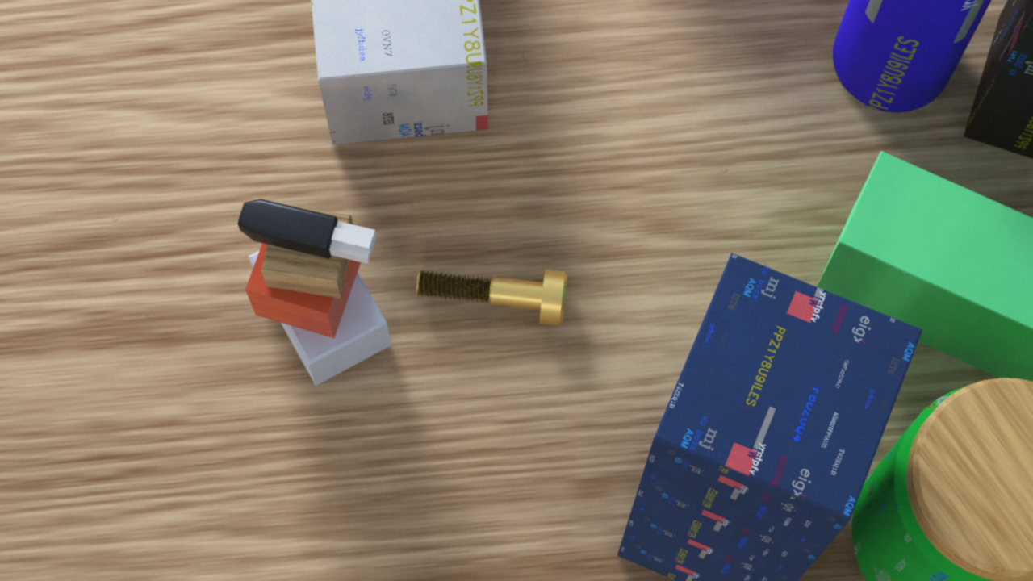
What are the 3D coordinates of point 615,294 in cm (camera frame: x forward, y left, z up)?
(83.4, -4.2, -0.2)

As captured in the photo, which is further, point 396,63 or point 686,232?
point 686,232

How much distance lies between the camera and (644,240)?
84.1 centimetres

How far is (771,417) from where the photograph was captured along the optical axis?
23.88 inches

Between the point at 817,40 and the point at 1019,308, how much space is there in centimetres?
17.2

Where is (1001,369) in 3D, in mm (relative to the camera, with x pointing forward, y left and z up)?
(814, -202, -33)

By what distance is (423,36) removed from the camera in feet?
2.603

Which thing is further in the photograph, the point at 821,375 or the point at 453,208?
the point at 453,208

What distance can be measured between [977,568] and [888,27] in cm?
22.9

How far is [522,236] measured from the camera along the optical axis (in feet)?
2.761

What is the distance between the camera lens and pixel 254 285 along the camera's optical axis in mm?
763

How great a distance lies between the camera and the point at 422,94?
81.2 cm

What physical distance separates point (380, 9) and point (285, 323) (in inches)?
5.28

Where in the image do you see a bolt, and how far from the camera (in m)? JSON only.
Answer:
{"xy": [501, 291], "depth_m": 0.816}

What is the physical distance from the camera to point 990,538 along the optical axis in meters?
0.684

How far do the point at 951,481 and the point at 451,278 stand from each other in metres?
0.234

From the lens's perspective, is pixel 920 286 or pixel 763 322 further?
pixel 920 286

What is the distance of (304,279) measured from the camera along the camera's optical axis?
2.444 ft
